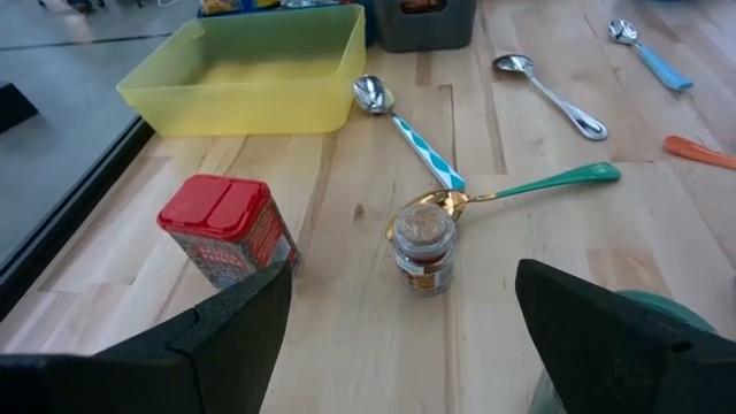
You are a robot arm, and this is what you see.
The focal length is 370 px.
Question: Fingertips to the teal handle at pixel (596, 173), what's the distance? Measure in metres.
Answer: Roughly 0.26m

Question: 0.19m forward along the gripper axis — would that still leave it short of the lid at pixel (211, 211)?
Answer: Nope

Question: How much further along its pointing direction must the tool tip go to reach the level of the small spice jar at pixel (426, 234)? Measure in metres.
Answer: Roughly 0.11m

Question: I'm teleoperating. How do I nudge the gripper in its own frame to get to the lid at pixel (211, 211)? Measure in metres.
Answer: Left by 0.11m; down by 0.02m; forward by 0.12m

